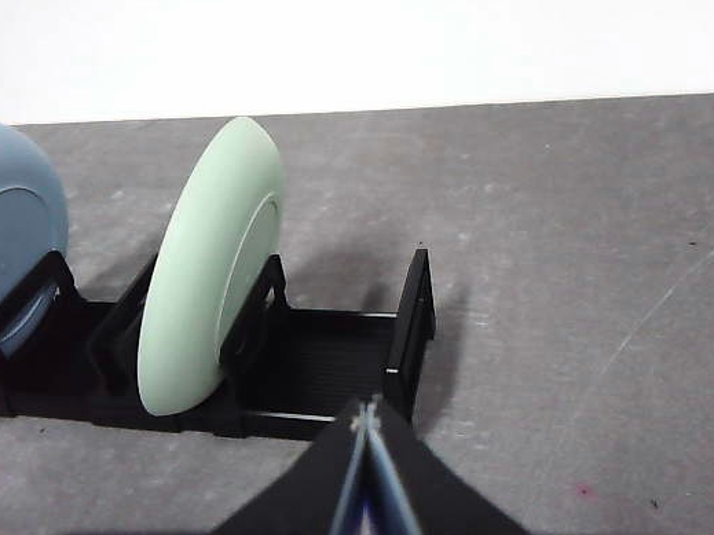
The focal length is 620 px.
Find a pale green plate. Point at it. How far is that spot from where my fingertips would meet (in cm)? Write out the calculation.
Where the fingertips would meet: pixel (366, 414), depth: about 13.4 cm
Pale green plate: pixel (223, 231), depth: about 32.6 cm
Forward = object depth - fingertip depth = 32.6 - 13.4 = 19.2 cm
Right of the fingertips: about -7.6 cm
Down from the fingertips: about -5.9 cm
Straight-line distance = sqrt(forward^2 + right^2 + down^2) = sqrt(19.2^2 + (-7.6)^2 + (-5.9)^2) = 21.5 cm
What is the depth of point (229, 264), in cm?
33.8
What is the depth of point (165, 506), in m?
0.391
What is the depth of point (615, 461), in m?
0.371
